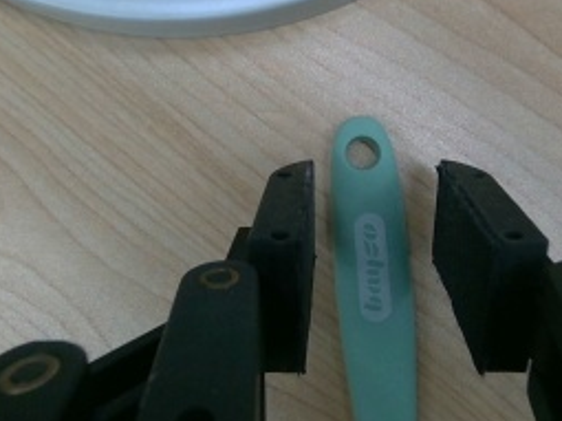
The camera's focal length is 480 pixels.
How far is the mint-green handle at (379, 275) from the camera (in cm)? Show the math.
Real span ≈ 1.7 cm
Endpoints: (335, 280), (407, 273)
Span in pixels = sqrt((407 - 335)^2 + (280 - 273)^2) = 72 px
Distance from the camera = focal length * real span / span in pixels = 480 * 1.7 / 72 = 11.3 cm
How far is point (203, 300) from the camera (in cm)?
6.3
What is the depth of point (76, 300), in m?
0.118
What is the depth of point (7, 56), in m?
0.119
